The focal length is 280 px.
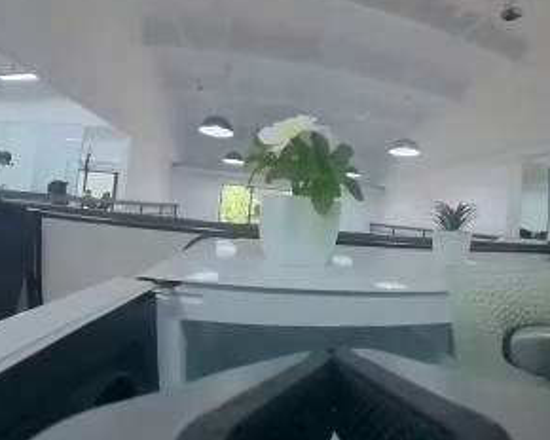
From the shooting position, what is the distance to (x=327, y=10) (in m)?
2.95

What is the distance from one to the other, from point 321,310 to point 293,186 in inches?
4.24

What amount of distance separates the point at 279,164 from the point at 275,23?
13.000ft

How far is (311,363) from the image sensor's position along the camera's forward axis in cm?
9.7

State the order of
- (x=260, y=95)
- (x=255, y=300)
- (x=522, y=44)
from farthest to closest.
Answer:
(x=260, y=95)
(x=522, y=44)
(x=255, y=300)

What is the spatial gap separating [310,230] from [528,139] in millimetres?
4605

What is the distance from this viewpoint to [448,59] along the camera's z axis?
320.4cm

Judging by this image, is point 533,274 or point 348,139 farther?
point 348,139

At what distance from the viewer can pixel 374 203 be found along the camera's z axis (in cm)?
569.9

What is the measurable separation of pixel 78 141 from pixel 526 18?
22.204 feet

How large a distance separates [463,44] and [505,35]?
568 millimetres

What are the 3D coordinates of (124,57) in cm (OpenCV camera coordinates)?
(-234.7, -237.2, 381.3)

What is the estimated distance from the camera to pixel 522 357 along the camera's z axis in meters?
0.11

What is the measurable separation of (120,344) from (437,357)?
1.099 feet

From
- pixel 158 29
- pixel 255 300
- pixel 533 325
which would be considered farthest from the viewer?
pixel 158 29

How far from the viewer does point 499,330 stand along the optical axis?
0.415ft

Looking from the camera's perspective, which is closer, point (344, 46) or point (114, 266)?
point (114, 266)

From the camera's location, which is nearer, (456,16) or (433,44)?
(456,16)

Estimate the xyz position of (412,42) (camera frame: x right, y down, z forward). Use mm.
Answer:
(1771, -2395, 3126)

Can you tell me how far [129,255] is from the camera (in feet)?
2.36

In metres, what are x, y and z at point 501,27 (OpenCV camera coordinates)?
(2.678, -2.371, 2.364)

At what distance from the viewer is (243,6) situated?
10.123 feet

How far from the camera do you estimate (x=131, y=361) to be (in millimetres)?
155
